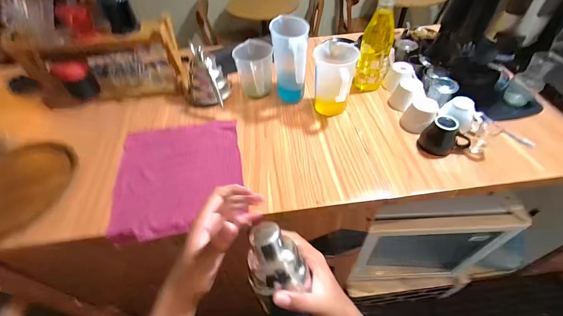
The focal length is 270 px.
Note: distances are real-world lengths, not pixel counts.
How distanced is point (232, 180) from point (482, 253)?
0.927 metres

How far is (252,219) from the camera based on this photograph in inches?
15.86

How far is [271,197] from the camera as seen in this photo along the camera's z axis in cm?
59.5

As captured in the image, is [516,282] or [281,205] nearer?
[281,205]

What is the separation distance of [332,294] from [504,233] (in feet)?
2.493

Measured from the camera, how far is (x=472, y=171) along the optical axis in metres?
0.616

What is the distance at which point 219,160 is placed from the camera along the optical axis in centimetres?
68.0

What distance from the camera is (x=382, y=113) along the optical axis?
78.1 cm

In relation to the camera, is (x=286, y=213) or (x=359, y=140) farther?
(x=359, y=140)

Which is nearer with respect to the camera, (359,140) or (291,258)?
(291,258)

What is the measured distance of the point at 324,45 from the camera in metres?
0.699

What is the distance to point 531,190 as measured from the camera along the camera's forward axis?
3.866 ft

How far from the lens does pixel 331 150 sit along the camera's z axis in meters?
0.682

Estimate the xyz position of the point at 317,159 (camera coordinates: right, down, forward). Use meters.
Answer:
(0.089, 0.004, 0.663)

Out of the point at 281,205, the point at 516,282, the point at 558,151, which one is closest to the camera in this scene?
the point at 281,205

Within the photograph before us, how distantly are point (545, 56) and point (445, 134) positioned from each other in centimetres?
41.0

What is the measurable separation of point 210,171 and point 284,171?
0.185 metres

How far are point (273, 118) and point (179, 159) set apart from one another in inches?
11.10

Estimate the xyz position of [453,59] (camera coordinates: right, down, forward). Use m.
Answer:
(0.555, -0.318, 0.856)

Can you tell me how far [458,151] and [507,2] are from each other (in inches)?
14.85

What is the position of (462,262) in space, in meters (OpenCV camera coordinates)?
(0.679, 0.390, 1.002)

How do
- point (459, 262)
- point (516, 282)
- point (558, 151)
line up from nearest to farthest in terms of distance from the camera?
point (558, 151)
point (459, 262)
point (516, 282)

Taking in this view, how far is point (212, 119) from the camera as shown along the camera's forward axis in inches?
31.06
